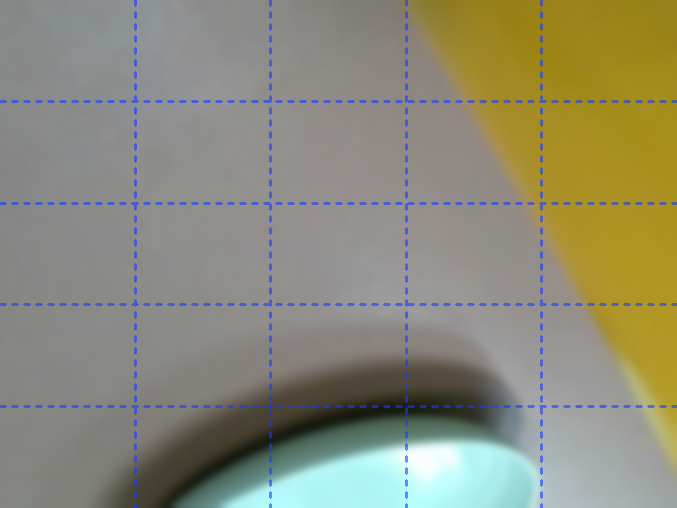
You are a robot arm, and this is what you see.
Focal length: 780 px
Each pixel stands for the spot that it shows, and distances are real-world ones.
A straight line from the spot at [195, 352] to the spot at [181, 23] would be 119 mm long.
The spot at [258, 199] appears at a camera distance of 219 mm.
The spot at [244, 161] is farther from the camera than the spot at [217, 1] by 34 mm.
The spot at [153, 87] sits 185 mm from the camera.
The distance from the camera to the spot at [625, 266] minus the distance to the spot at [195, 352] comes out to -171 mm.
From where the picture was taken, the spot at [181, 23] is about 175 mm away.
